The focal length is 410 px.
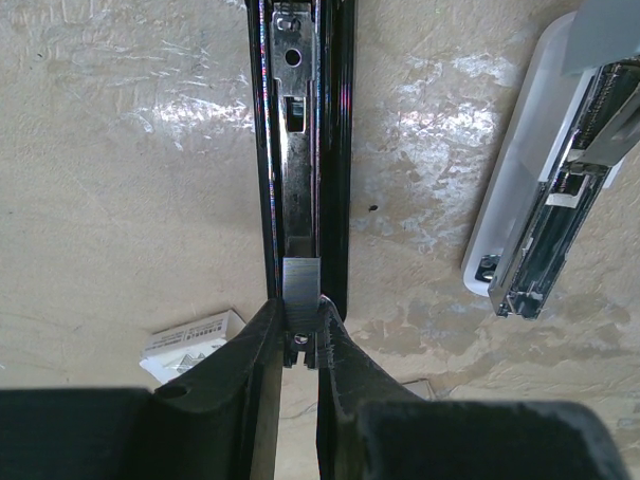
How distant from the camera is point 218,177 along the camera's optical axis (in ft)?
0.530

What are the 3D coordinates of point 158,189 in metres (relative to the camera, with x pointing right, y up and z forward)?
(-0.066, 0.020, 0.167)

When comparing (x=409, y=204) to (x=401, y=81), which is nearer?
(x=401, y=81)

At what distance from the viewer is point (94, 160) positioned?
162 millimetres

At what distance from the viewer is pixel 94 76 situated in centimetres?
14.3

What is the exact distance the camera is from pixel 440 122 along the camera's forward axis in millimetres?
141

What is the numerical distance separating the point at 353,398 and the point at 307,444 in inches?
8.98

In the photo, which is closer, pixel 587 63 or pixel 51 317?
pixel 587 63

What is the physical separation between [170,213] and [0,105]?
0.233 feet

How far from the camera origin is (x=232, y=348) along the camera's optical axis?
9.6 centimetres

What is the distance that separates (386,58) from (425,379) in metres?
0.165

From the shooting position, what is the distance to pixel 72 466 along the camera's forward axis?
0.030 meters

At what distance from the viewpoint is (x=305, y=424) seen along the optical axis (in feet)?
0.845

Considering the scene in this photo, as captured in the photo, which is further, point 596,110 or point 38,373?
point 38,373

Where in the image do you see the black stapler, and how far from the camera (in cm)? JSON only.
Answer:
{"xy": [296, 143], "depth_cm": 12.1}

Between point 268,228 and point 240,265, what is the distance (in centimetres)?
5.4

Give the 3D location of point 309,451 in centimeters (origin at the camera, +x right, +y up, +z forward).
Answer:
(-0.7, -14.3, 27.6)

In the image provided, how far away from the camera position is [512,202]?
0.144 metres
